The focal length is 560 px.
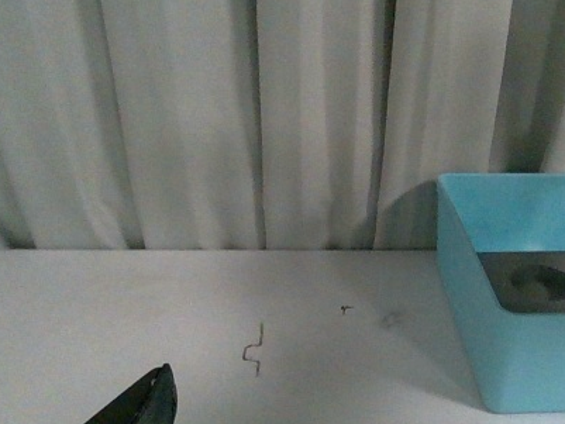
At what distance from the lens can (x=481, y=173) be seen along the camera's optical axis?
558 millimetres

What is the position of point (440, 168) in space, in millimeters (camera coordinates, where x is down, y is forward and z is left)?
(-45, 567, -162)

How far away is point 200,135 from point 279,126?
0.261 feet

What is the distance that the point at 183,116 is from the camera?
0.560 meters

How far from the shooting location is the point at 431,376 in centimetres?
45.1

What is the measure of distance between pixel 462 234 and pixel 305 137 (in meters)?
0.185

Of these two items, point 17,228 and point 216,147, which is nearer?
point 216,147

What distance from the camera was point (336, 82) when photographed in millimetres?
532

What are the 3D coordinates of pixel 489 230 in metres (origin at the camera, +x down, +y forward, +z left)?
(0.019, 0.583, -0.222)

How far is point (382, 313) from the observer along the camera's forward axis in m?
0.530

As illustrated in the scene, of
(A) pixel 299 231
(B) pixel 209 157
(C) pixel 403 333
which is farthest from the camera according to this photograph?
(A) pixel 299 231

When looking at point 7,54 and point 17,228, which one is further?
point 17,228

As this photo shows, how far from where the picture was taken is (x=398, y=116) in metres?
0.537

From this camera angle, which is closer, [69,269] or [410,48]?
[410,48]

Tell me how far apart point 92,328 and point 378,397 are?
0.897 ft

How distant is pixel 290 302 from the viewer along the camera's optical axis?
21.74 inches

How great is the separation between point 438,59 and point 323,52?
10.4 centimetres

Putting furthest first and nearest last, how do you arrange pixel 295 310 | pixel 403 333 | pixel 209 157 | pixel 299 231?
pixel 299 231
pixel 209 157
pixel 295 310
pixel 403 333

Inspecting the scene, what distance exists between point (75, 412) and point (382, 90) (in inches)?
15.16

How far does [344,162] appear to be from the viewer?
57.7cm

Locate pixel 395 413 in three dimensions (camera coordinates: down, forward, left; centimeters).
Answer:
(15.6, 42.0, -8.7)

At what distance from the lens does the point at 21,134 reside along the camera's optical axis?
1.896ft

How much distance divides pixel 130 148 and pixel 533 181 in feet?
1.339
